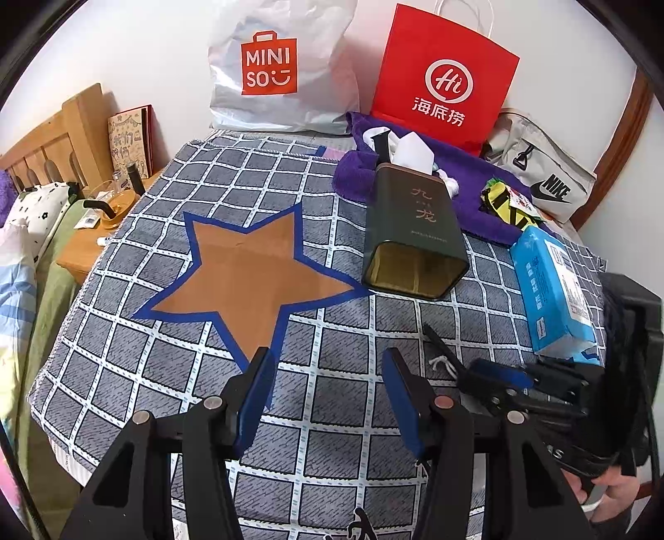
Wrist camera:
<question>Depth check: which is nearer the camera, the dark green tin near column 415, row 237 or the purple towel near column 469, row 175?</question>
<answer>dark green tin</answer>
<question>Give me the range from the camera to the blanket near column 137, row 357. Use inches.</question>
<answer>6.0</answer>
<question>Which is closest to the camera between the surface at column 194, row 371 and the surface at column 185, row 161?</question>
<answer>surface at column 194, row 371</answer>
